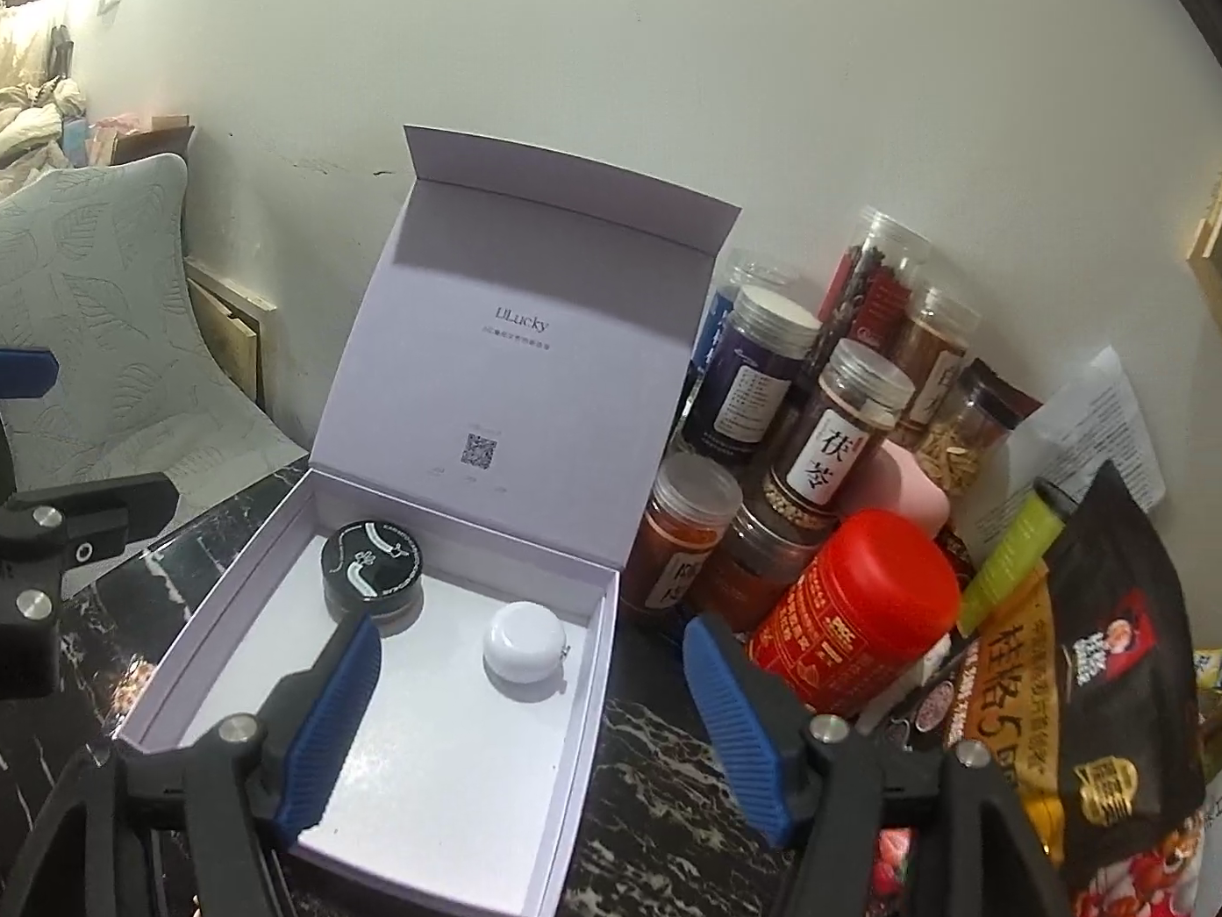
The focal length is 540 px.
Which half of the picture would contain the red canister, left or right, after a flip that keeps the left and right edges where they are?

right

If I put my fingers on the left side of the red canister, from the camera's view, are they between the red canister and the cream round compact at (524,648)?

yes

